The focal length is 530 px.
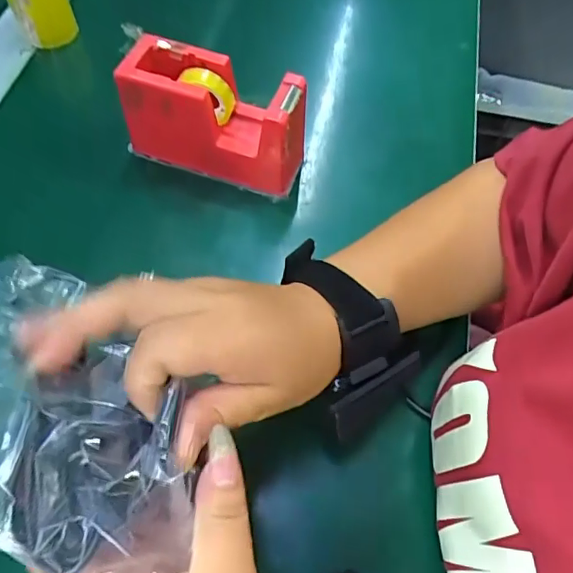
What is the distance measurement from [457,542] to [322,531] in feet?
0.34

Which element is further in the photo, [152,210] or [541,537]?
[152,210]

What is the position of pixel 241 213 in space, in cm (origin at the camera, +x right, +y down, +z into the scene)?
(-3.4, -5.5, 40.5)

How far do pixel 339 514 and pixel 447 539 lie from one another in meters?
0.09

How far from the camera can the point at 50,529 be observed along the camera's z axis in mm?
188

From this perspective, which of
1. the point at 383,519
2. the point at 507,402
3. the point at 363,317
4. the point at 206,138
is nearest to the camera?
the point at 507,402

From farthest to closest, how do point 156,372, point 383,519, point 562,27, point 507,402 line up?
1. point 562,27
2. point 383,519
3. point 507,402
4. point 156,372

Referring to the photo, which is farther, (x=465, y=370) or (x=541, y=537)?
(x=465, y=370)

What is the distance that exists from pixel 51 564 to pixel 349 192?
33.5 cm

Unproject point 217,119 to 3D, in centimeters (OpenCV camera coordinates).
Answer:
(-5.0, -12.2, 39.1)

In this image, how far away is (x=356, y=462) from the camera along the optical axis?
0.35 metres

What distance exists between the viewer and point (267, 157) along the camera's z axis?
1.247 ft

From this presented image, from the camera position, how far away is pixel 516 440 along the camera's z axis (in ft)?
0.74

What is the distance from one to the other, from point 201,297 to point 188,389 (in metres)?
0.04

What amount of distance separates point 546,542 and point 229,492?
0.421 ft

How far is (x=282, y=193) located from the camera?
0.41m

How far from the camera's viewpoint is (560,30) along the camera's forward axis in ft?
3.13

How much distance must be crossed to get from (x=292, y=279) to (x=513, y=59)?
876 mm

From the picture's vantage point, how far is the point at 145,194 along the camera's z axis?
1.327ft

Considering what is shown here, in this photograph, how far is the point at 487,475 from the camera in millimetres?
236

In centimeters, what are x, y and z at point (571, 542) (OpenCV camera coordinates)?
(11.0, 9.8, 20.5)

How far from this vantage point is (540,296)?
0.27 metres
